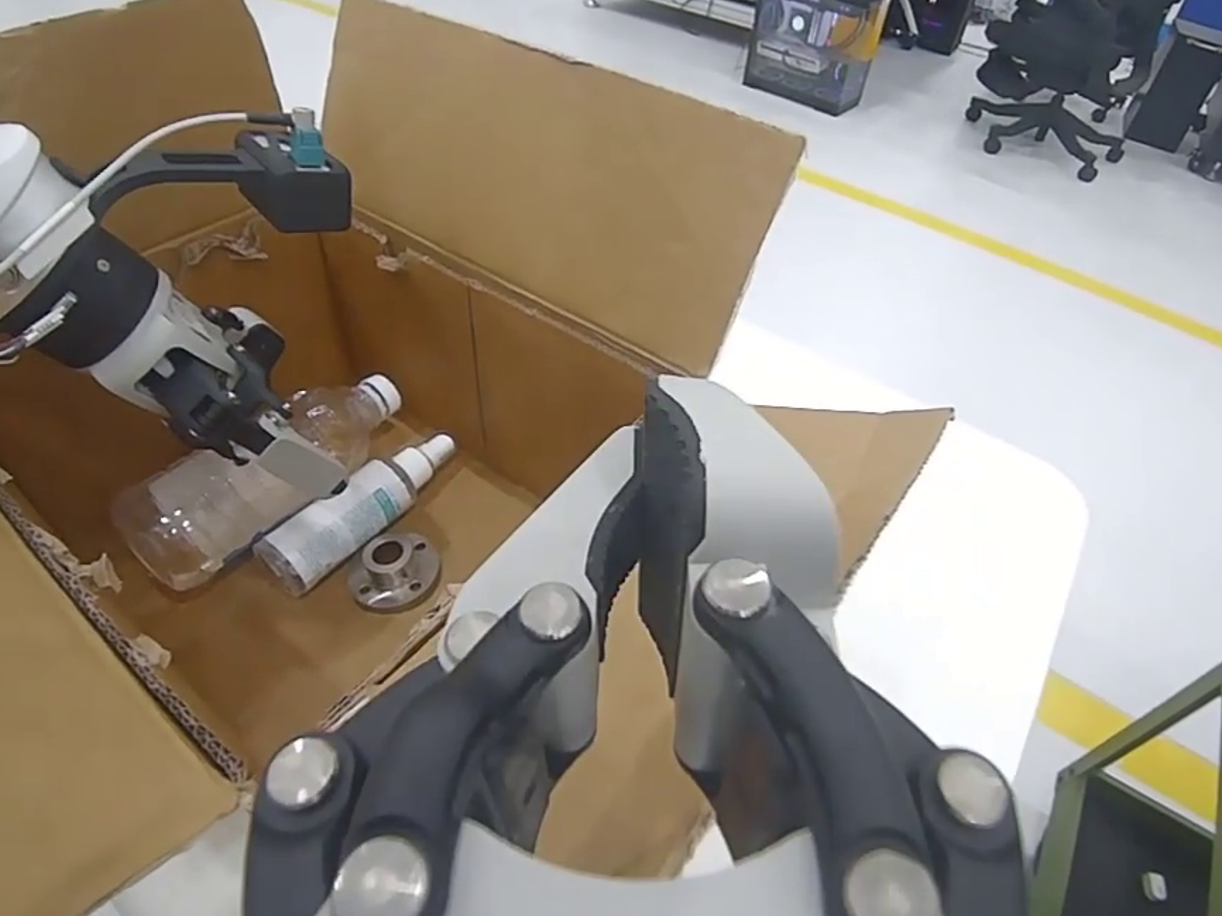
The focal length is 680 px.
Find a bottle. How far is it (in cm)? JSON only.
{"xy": [316, 538], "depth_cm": 40.2}
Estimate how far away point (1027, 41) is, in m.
2.558
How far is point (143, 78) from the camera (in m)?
0.319
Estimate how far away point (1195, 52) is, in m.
2.602
